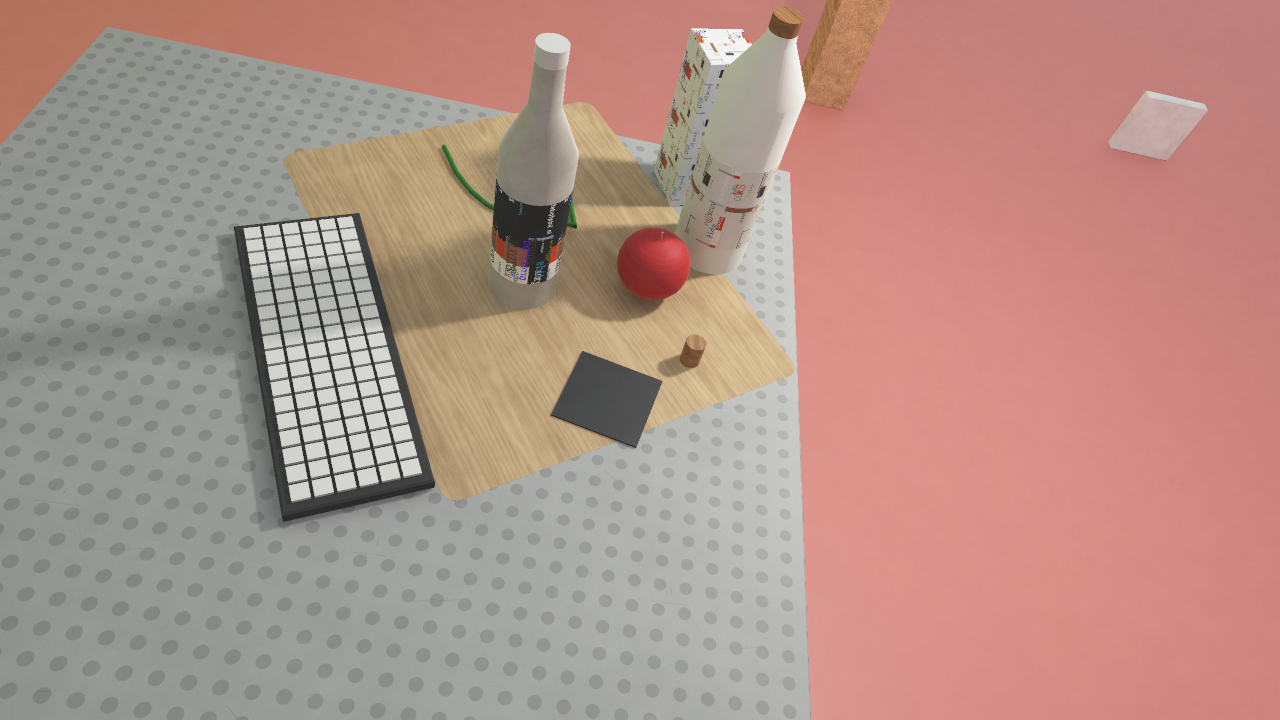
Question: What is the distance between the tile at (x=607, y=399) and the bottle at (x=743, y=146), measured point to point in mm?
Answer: 296

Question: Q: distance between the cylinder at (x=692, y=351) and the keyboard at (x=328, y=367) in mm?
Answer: 365

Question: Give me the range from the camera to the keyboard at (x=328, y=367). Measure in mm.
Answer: 843

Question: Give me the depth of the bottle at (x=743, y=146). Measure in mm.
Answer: 906

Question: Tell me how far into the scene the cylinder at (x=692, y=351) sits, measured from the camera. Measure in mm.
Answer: 930

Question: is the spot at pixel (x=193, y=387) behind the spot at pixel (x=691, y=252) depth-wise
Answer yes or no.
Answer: no

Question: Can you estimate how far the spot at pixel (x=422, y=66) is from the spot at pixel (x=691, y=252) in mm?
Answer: 1764

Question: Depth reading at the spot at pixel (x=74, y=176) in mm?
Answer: 954

